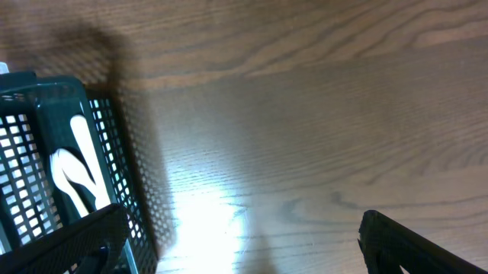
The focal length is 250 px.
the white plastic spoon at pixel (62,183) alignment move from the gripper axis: 239 mm to the left, then 120 mm down
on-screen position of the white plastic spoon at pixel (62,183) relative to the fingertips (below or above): above
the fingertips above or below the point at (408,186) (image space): below
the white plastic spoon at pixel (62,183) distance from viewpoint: 324 mm
